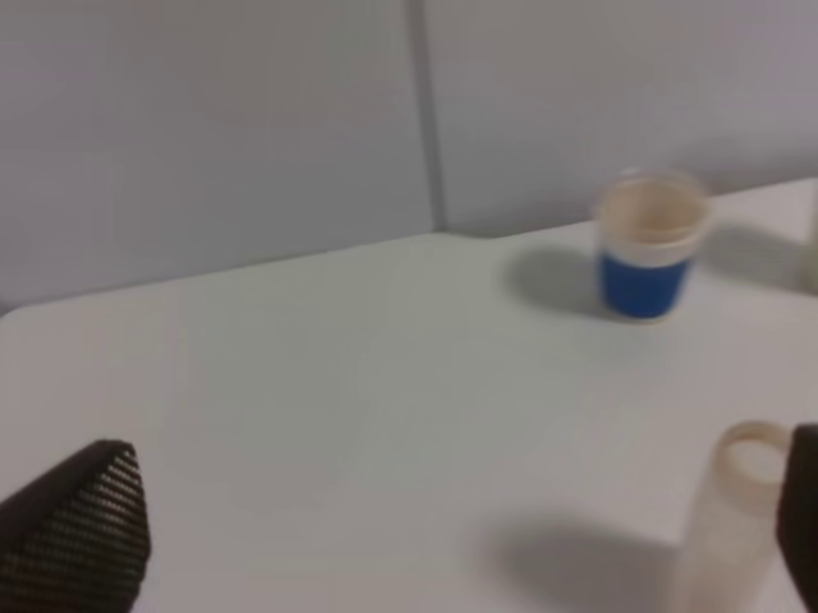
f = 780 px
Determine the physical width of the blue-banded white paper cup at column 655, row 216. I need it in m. Approx. 0.065 meters
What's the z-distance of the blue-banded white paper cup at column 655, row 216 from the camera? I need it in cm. Approx. 56.8 centimeters
